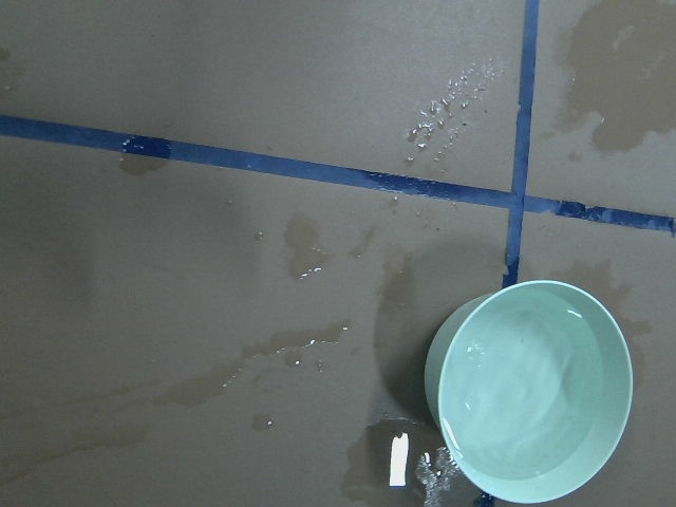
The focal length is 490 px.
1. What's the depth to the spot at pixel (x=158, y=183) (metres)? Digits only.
0.259
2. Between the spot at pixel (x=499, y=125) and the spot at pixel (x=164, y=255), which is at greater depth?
spot at pixel (x=499, y=125)
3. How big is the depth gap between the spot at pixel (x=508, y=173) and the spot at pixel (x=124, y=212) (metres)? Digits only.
0.054
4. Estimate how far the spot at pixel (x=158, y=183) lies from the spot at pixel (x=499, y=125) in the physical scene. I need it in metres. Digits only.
0.205
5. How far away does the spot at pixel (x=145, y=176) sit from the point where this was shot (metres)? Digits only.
0.257
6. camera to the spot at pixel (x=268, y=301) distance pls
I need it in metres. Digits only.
0.272
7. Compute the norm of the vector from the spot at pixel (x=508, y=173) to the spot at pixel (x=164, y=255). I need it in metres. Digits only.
0.211
